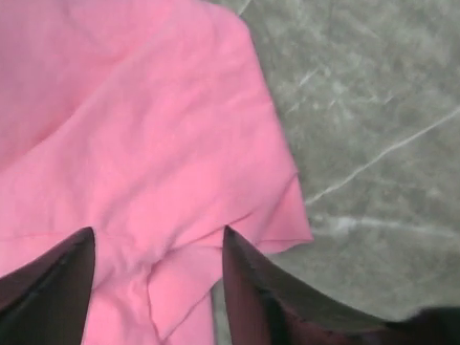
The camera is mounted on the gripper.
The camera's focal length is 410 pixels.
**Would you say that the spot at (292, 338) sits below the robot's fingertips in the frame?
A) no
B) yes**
B

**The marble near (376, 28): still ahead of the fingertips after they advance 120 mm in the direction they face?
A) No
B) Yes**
B

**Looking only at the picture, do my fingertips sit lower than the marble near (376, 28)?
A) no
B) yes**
B

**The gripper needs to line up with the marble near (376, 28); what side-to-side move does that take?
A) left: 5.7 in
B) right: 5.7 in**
B

